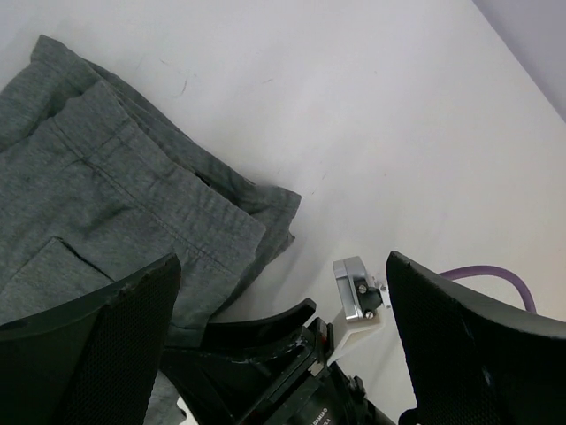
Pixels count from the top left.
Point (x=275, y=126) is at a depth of thirty-four centimetres.
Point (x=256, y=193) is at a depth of thirty-one centimetres.
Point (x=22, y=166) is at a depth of twenty-two centimetres.
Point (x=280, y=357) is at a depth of twenty-one centimetres.
